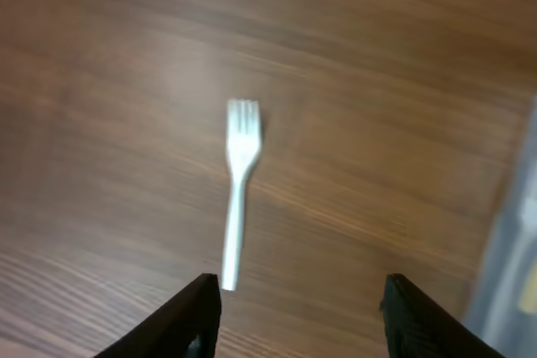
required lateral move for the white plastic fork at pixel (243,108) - left
